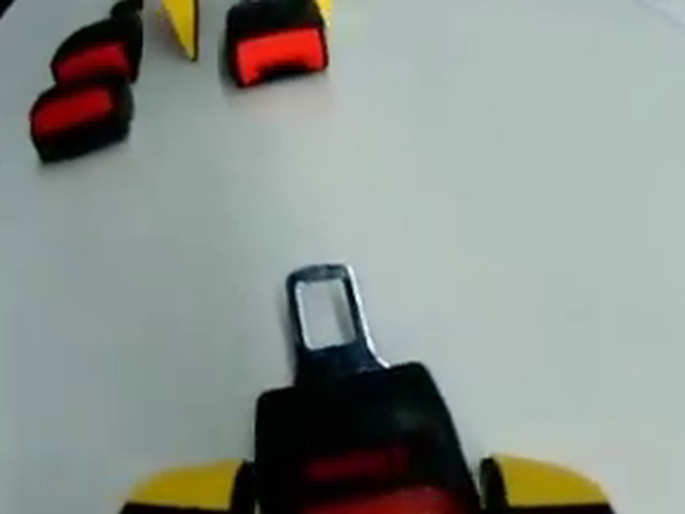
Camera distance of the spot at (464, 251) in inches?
approx. 6.8 inches
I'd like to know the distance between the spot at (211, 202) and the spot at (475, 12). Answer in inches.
approx. 8.7 inches
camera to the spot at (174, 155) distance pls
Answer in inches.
approx. 8.4 inches
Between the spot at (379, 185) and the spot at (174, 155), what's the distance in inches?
approx. 3.7 inches
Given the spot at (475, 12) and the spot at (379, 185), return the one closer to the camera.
the spot at (379, 185)
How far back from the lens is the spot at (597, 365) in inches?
approx. 5.6 inches
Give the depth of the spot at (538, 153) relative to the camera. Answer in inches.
approx. 8.0 inches
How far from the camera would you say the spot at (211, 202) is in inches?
approx. 7.6 inches
